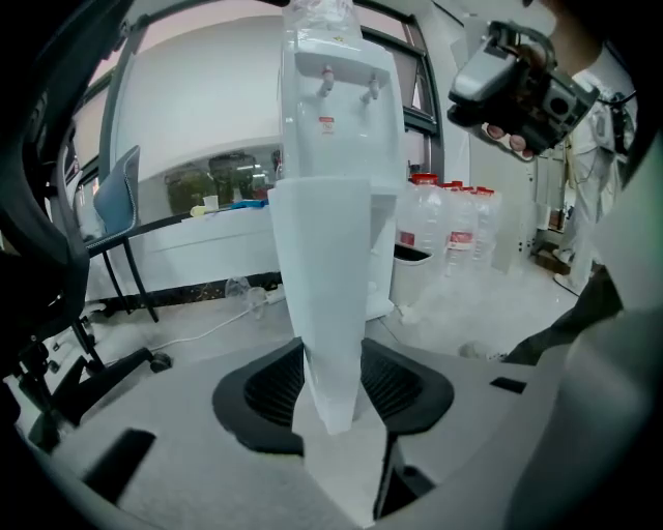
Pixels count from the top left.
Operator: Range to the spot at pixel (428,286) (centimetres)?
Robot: 67.7
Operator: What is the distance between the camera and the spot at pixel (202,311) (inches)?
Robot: 22.5
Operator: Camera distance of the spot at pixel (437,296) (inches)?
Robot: 23.6
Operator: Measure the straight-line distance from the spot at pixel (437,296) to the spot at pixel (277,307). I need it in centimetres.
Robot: 68.8
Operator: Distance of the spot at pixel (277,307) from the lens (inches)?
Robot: 24.0
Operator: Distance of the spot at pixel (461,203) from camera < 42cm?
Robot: no
